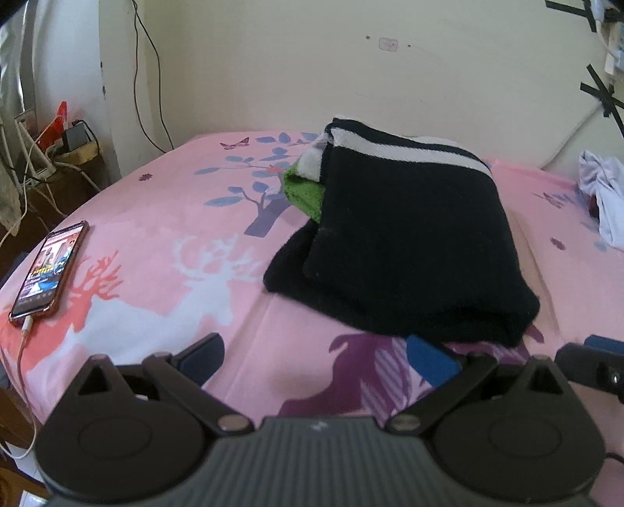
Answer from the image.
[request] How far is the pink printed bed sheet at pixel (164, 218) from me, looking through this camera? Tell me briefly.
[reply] 11.8 in or so.
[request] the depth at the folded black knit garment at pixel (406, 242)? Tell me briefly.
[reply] That's 7.7 in.
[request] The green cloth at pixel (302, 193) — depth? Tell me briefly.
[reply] I'd say 9.9 in.
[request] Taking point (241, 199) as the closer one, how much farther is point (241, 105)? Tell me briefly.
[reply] 8.8 in farther.
